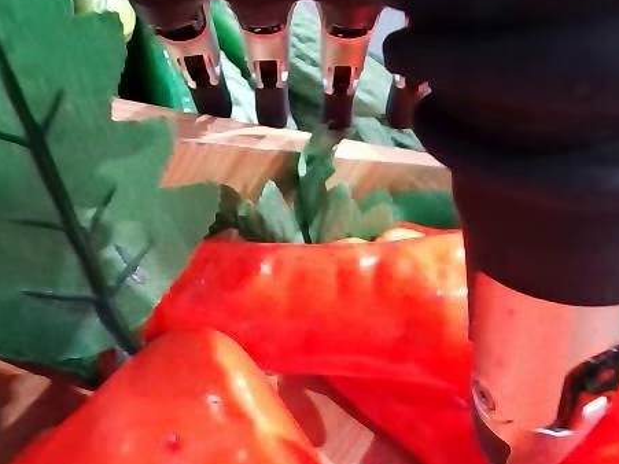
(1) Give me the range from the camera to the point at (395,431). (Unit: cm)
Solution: Maybe 14.2 cm.
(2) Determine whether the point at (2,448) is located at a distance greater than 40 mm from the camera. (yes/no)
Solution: Yes
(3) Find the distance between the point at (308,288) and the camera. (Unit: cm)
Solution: That's 12.5 cm.
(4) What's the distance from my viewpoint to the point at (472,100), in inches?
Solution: Depth: 2.3 in.
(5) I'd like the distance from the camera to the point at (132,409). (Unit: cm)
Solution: Approximately 8.9 cm.
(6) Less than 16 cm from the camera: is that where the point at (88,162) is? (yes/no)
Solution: Yes
